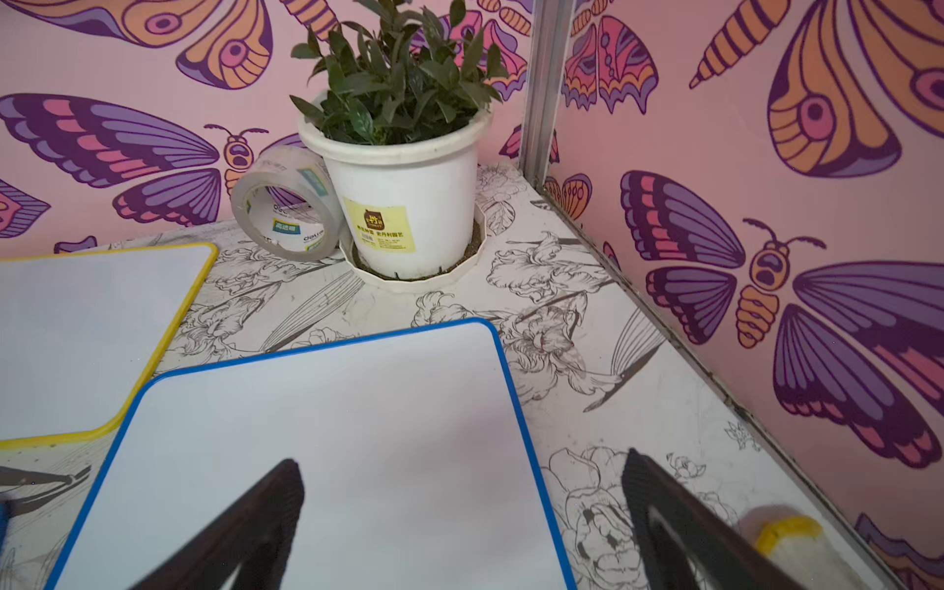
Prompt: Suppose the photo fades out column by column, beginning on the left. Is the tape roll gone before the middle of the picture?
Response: Yes

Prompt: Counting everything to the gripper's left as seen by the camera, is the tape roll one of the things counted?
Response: Yes

